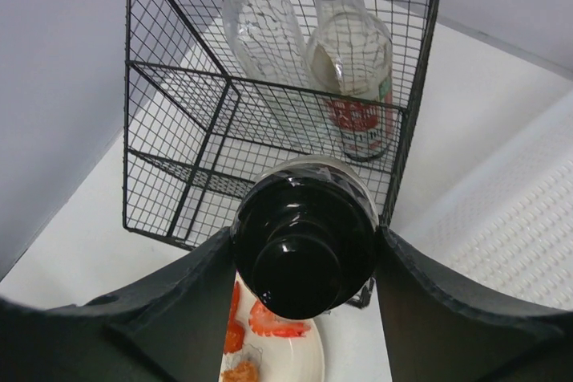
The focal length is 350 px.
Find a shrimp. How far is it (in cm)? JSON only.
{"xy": [268, 326], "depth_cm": 40.1}
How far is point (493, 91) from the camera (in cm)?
43.5
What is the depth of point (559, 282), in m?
0.36
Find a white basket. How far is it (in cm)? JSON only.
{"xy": [537, 227], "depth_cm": 38.1}
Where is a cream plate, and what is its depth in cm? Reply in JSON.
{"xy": [291, 357], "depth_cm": 39.6}
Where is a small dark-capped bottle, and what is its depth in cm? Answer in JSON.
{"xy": [305, 221], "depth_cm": 12.2}
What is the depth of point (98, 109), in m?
0.54
